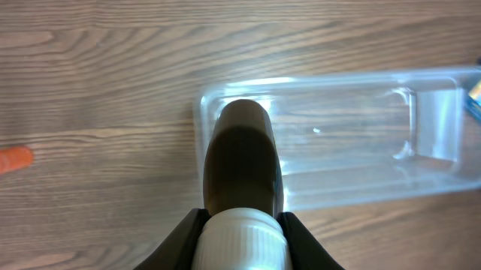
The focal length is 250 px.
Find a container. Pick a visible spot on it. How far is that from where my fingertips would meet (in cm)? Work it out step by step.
Where the fingertips would meet: at (238, 221), depth ≈ 9.5 cm
Container: at (378, 133), depth ≈ 35.4 cm
Forward = object depth − fingertip depth = 35.4 − 9.5 = 25.9 cm
Right of the fingertips ≈ 20.1 cm
Down from the fingertips ≈ -3.6 cm
Straight-line distance = √(forward² + right² + down²) = √(25.9² + 20.1² + (-3.6)²) = 33.0 cm
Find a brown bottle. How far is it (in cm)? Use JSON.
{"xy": [243, 176], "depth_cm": 10.1}
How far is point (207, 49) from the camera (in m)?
0.316
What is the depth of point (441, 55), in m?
0.353
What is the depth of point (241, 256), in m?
0.065
